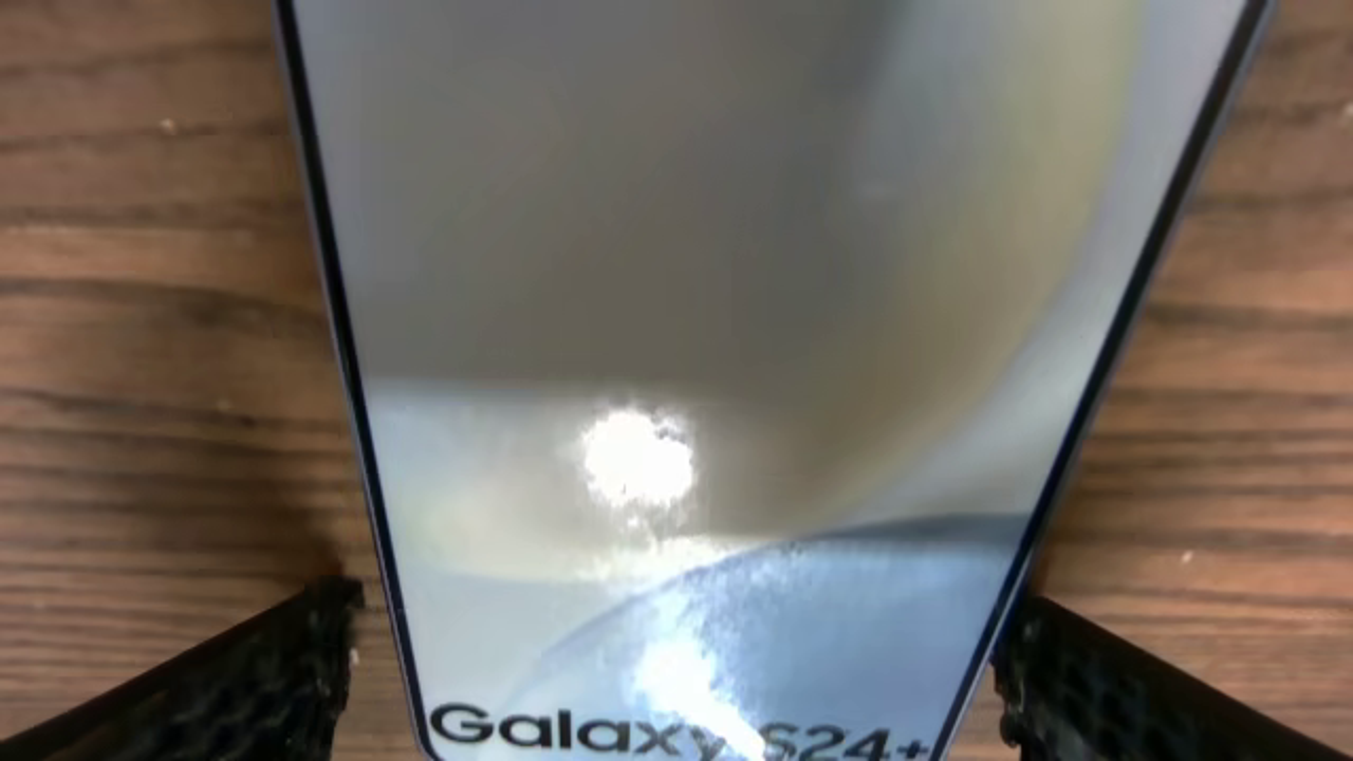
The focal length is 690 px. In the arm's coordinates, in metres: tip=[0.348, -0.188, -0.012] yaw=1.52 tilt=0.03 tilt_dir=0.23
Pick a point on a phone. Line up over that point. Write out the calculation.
Phone: at (740, 242)
Going straight down, the gripper lands at: (671, 624)
Error right in the image ≈ 0.006 m
Error up in the image ≈ 0.056 m
Image right, in the arm's axes = (cos(yaw), sin(yaw)) = (cos(1.52), sin(1.52)) = (0.051, 0.999)
Image up, in the arm's axes = (-sin(yaw), cos(yaw)) = (-0.999, 0.051)
Move = error right × image right + error up × image up = 0.006 × (0.051, 0.999) + 0.056 × (-0.999, 0.051) = (-0.056, 0.009) m
Target = tip + move = (0.348, -0.188) + (-0.056, 0.009) = (0.292, -0.179) m
Length of the move = √((-0.056)² + 0.009²) = 0.057 m
Lined up before the move (within 0.02 m)? 0.057 ≥ 0.02, so no
